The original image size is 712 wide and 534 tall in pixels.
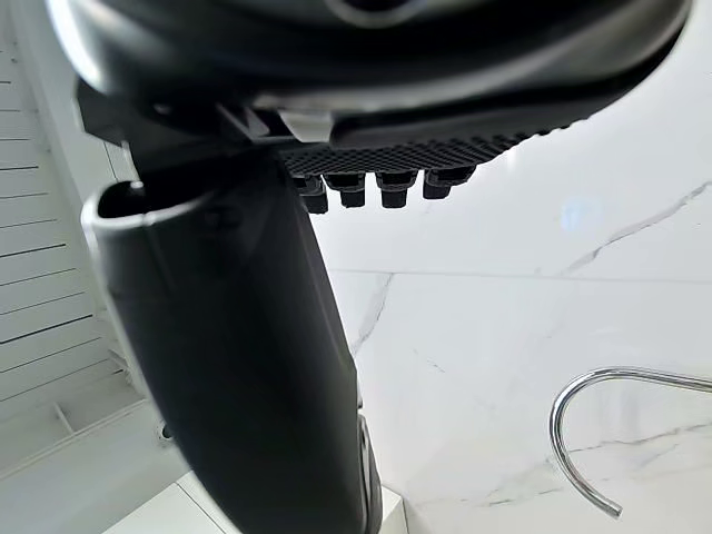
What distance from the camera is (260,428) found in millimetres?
60

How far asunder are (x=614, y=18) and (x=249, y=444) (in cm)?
9.0

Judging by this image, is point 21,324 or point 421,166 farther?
point 21,324

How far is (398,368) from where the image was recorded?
2.853ft

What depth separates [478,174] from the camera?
0.62 metres

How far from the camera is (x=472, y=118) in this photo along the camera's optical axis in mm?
63

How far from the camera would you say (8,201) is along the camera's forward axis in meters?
1.46

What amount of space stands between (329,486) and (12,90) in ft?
7.25

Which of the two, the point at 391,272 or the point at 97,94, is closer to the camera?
the point at 97,94

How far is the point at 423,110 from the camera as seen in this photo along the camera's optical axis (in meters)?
0.06

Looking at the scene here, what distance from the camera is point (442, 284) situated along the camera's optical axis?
72.0cm

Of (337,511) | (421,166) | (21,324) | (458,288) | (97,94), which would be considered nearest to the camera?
(97,94)

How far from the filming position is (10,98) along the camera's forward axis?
55.91 inches

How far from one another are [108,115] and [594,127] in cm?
64.7

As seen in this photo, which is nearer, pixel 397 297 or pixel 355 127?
pixel 355 127

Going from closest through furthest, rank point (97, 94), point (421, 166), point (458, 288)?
1. point (97, 94)
2. point (421, 166)
3. point (458, 288)

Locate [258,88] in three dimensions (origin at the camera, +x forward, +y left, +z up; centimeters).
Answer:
(5.4, 1.7, 3.0)

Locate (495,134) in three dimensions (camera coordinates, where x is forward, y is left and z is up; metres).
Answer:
(0.068, -0.027, 0.028)

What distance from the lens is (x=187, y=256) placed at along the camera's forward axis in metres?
0.05

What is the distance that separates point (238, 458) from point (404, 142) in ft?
0.23

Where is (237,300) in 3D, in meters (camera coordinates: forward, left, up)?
(0.054, 0.020, -0.005)

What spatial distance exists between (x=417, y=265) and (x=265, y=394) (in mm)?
708
